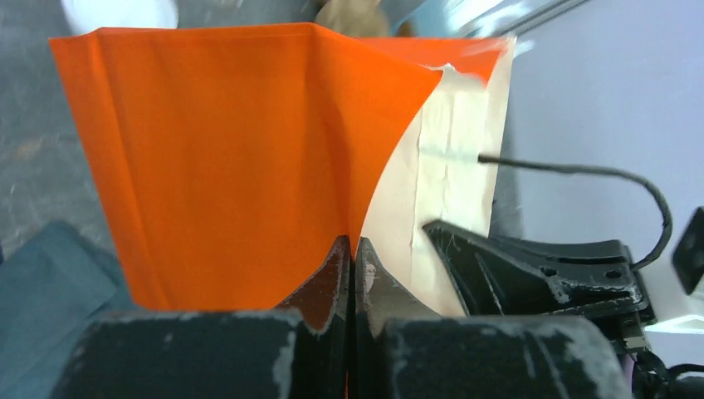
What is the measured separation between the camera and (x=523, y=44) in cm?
85.8

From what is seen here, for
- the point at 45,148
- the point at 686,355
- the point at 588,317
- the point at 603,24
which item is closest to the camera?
the point at 588,317

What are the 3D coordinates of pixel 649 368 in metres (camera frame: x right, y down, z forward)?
(0.157, 0.090, 0.191)

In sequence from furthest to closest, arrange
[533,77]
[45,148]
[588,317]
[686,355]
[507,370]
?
[533,77] → [686,355] → [45,148] → [588,317] → [507,370]

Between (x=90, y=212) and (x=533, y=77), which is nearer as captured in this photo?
(x=90, y=212)

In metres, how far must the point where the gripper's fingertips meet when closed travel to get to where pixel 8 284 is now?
0.300

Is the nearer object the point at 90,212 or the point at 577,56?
the point at 90,212

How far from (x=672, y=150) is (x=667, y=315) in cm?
61.1

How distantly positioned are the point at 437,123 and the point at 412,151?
0.024m

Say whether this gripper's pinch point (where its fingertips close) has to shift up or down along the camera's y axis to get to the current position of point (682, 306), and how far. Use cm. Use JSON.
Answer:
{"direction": "down", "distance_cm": 3.8}

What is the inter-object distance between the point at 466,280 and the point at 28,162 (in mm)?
381

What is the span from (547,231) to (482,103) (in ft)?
2.315

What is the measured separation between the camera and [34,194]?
31.3 cm

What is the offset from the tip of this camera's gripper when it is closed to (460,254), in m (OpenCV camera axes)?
(0.071, 0.018, 0.093)

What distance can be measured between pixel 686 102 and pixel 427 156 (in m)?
0.676

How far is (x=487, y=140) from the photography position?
0.216 metres

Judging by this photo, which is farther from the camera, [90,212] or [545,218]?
[545,218]

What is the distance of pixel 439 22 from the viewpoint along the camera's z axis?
18.47 inches

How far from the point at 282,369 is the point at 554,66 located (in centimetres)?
94.3

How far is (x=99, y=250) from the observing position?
0.335 meters

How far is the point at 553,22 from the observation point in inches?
31.64

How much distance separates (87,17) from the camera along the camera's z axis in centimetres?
31.4

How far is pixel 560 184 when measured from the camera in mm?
784

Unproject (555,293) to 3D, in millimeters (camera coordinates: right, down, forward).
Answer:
(118, 55, 213)

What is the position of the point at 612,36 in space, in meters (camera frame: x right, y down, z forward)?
(0.511, -0.329, 0.713)

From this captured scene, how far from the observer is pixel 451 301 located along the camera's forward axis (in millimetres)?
254

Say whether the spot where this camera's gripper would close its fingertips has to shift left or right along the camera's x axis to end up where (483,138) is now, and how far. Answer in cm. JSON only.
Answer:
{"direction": "right", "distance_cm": 7.8}
